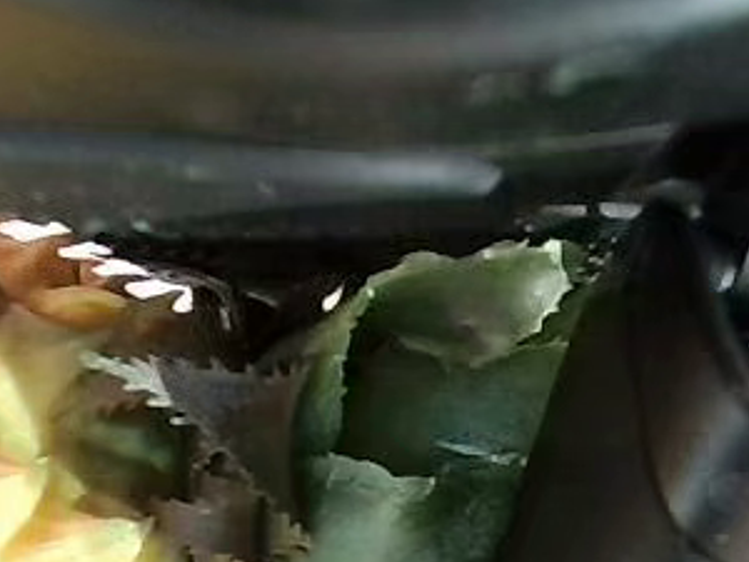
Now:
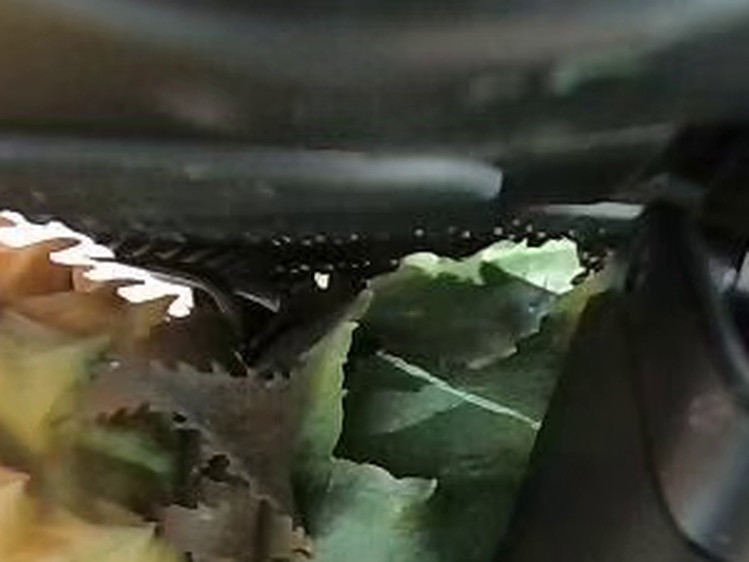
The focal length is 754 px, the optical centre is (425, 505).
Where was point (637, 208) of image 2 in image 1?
on the gripper
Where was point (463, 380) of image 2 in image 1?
moved
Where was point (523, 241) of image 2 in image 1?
on the gripper
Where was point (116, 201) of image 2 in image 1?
on the gripper
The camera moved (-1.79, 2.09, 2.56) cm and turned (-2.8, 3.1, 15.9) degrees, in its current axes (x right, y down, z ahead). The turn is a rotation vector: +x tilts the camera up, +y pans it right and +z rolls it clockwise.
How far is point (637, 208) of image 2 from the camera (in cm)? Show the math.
Same point in image 1: it moves with the camera, so can't triangulate
Depth by eye ≈ 6.5 cm
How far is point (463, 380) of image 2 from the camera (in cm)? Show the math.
Same point in image 1: it moved, so can't triangulate
Depth by eye ≈ 7.9 cm
